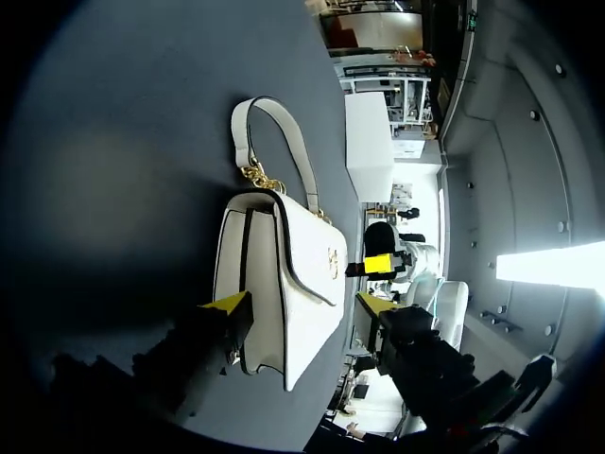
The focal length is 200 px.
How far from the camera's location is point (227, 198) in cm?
14.2

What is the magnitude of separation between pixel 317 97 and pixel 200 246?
35.0 cm

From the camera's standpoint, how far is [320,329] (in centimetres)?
17.1

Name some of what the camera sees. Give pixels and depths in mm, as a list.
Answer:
- handbag (292, 256): 118 mm

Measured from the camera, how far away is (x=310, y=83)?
300 mm

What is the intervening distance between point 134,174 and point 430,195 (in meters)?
5.76

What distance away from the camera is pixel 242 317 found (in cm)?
9.0

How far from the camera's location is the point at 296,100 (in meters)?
0.25

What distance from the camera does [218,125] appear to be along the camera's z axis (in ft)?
0.41

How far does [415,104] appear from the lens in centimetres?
271.9

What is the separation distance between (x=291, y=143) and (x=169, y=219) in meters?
0.17

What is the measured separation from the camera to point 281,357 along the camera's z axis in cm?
10.8

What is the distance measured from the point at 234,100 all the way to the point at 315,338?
0.21 m

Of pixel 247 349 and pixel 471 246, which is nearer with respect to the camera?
pixel 247 349

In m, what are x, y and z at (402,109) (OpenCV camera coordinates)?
(1.855, -2.157, 2.914)

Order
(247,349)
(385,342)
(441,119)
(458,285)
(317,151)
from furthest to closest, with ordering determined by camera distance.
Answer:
(441,119) → (458,285) → (317,151) → (247,349) → (385,342)

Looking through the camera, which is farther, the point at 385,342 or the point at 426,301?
the point at 426,301

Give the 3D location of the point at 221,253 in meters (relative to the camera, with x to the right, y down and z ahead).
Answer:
(-0.056, 0.019, 0.130)
